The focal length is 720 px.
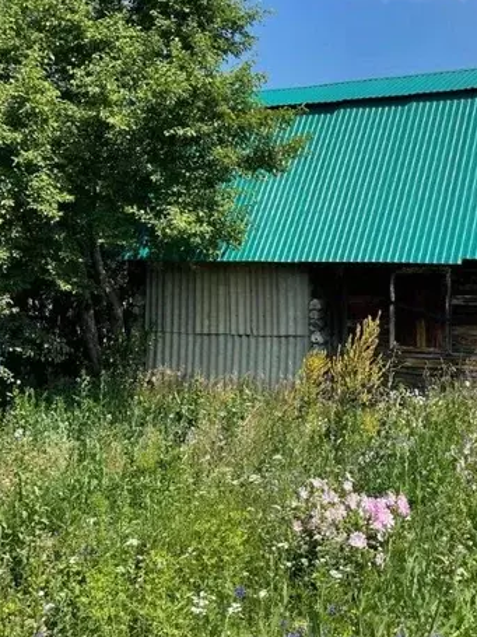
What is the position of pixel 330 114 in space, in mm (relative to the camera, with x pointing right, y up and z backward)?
(1862, 4121, -14317)

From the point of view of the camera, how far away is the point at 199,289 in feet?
46.3

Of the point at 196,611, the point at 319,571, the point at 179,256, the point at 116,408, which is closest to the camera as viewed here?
the point at 196,611

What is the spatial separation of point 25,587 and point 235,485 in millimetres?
1796

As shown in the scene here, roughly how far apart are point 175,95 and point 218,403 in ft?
14.5

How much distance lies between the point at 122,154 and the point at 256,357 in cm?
475

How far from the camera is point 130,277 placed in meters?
14.9

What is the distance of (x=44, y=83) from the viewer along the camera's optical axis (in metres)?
10.1

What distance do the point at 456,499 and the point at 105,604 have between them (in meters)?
2.68

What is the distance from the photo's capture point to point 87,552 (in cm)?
462

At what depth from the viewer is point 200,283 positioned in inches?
554

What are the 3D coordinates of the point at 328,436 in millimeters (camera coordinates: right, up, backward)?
(896, -1168, -7184)

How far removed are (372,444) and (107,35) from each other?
757 cm

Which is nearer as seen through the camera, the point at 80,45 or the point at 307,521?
the point at 307,521

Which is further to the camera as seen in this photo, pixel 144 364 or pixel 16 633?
pixel 144 364

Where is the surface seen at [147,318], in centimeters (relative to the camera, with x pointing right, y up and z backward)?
(-181, 1, -1464)

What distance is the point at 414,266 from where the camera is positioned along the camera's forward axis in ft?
40.7

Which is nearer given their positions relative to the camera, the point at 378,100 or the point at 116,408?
the point at 116,408

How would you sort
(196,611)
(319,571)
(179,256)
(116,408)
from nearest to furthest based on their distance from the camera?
(196,611)
(319,571)
(116,408)
(179,256)

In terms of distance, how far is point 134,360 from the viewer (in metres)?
13.3

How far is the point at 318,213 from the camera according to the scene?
1301 centimetres

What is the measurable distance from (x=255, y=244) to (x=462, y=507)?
8.49 metres

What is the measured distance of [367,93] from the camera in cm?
1440
